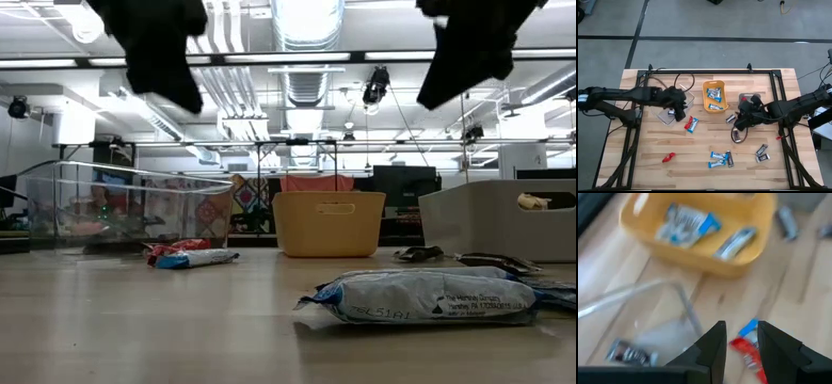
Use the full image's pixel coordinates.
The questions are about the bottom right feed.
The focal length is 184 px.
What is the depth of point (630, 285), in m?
0.298
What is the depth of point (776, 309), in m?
0.297
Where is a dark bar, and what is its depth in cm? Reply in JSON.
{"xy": [628, 354], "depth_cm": 25.1}
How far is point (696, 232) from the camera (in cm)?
31.3
